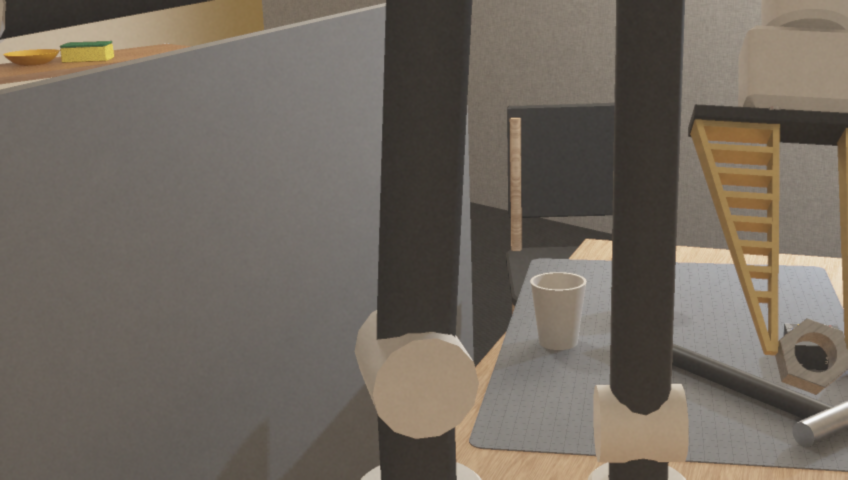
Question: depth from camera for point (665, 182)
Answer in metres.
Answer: Approximately 0.903 metres

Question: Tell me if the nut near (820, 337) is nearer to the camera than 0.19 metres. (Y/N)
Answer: N

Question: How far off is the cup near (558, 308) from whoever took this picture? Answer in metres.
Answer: Approximately 1.377 metres

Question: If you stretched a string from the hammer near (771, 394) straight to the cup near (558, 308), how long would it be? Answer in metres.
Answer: Approximately 0.283 metres

